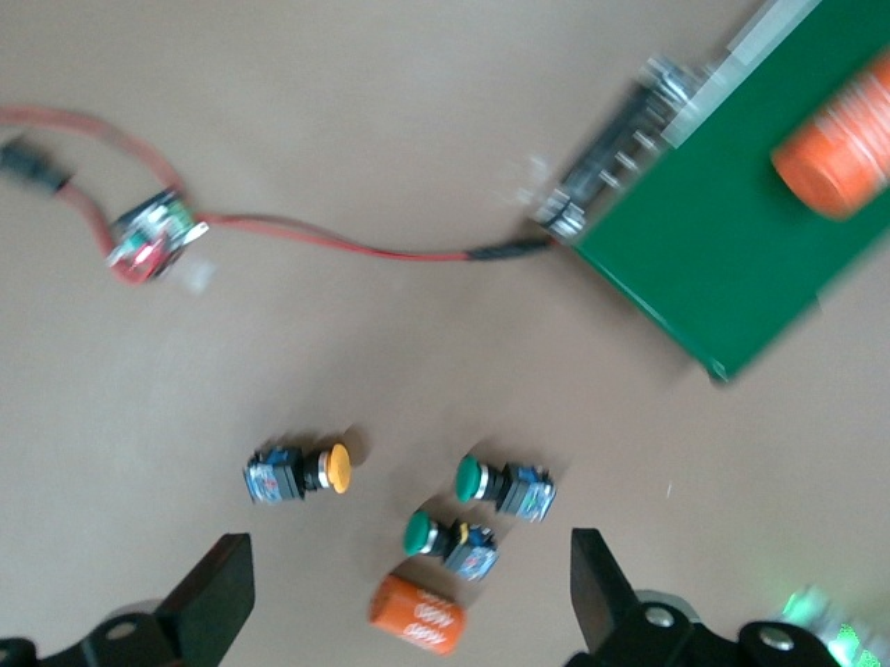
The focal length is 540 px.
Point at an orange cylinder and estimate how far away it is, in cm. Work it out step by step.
Pixel: (416, 617)
Endpoints: (374, 594), (460, 637)
Span in pixels = sqrt((460 - 374)**2 + (637 - 594)**2) = 96 px
True span ~ 8.7 cm
Distance from the camera = focal length * true span / span in pixels = 540 * 8.7 / 96 = 48.9 cm
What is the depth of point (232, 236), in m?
0.379
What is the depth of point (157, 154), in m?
0.356
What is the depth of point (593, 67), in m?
0.349
